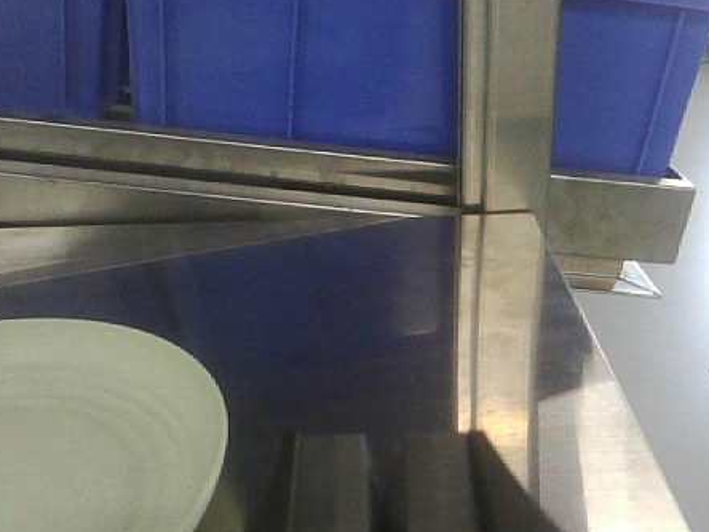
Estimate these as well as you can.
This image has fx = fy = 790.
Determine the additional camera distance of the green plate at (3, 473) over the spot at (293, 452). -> From the camera, the green plate at (3, 473) is more distant than the spot at (293, 452) by 0.223 meters.
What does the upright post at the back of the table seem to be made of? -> It seems to be made of shiny metal, like stainless steel.
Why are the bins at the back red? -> They aren't red; they're blue.
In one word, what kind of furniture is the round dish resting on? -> Table
